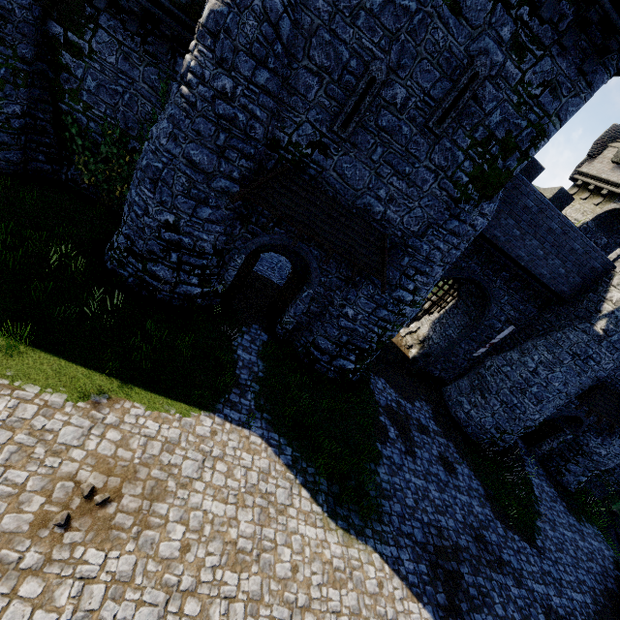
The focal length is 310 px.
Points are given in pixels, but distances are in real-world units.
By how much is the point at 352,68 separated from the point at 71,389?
11198 mm

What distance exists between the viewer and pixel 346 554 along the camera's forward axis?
864 centimetres

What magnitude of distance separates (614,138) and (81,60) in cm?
2708

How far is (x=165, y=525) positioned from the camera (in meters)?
6.73

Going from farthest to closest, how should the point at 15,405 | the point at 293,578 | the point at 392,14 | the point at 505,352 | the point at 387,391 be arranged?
1. the point at 505,352
2. the point at 387,391
3. the point at 392,14
4. the point at 293,578
5. the point at 15,405

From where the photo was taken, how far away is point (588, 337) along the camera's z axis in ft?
50.1

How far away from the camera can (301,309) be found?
13.3 metres

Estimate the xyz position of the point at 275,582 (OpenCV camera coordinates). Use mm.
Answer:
(-794, 6295, 7156)

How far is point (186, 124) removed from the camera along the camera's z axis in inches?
343

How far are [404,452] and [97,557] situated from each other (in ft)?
37.3

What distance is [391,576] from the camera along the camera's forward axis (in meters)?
8.90

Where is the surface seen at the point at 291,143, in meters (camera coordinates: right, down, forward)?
(-0.59, -5.20, 9.70)

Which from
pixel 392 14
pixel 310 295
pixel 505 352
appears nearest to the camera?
pixel 392 14

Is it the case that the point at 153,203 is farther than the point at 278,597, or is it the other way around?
the point at 153,203

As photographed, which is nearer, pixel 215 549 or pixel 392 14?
pixel 215 549

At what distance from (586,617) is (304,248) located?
2093 cm

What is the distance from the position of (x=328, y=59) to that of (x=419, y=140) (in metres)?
3.53

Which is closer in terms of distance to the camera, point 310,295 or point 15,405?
point 15,405

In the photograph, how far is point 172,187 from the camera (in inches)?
370

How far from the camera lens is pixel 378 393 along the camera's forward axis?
15648 mm

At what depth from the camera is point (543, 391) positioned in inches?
628

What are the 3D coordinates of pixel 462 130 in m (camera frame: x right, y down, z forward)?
(4.71, -5.54, 9.56)

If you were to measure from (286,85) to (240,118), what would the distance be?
161cm
